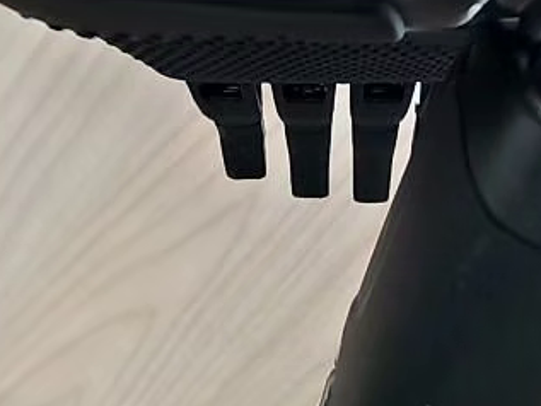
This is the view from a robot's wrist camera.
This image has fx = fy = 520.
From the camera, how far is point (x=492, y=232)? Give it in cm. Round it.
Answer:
In this image, the depth of point (x=492, y=232) is roughly 6 cm.
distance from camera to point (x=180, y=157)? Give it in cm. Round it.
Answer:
Point (x=180, y=157) is at a depth of 27 cm.
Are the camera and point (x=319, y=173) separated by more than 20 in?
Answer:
No.
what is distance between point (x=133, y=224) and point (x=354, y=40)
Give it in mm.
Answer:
As the crow flies, point (x=133, y=224) to point (x=354, y=40) is 231 mm.
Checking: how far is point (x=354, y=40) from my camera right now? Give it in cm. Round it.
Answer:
Along the camera's viewing axis, point (x=354, y=40) is 7 cm out.
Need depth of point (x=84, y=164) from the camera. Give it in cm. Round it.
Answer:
From the lens, point (x=84, y=164) is about 26 cm away.
